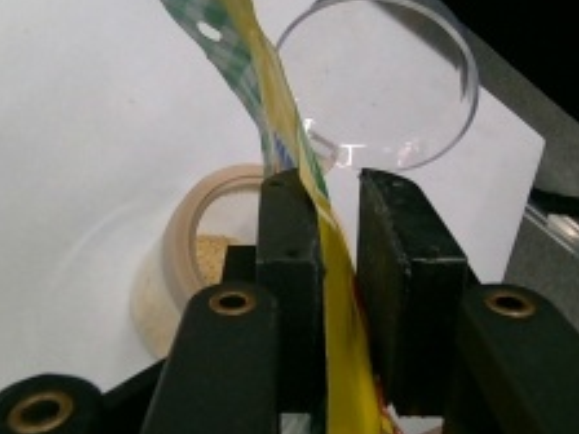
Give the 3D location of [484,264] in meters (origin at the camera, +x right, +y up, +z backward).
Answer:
(0.139, -0.034, -0.402)

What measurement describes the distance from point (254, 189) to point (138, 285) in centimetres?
9.6

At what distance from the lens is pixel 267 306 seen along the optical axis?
0.074m

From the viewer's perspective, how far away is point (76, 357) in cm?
27.1

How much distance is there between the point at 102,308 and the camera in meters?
0.284

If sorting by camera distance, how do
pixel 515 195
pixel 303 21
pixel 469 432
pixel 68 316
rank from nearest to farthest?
pixel 469 432 < pixel 303 21 < pixel 68 316 < pixel 515 195

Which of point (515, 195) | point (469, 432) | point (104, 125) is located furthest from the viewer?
point (515, 195)

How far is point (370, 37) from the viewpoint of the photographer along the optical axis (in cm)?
20.2

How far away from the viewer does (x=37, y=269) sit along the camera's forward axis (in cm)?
27.8

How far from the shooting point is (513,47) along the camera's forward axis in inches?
46.98

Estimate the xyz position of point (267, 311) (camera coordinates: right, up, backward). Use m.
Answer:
(-0.003, -0.012, -0.073)

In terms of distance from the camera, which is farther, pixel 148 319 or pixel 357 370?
pixel 148 319

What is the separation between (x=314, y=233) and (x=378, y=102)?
0.148 meters

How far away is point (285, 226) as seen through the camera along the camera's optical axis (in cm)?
9.2

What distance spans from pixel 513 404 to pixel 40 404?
5.1 cm

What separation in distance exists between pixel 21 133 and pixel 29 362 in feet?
0.405

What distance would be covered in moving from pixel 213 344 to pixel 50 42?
1.036 feet

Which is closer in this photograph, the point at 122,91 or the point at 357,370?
the point at 357,370

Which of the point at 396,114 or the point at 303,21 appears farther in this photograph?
the point at 396,114

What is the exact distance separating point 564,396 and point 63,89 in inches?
12.55

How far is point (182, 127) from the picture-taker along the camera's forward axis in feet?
1.124

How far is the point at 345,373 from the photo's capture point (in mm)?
92

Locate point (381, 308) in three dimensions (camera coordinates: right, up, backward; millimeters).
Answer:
(15, -15, -91)
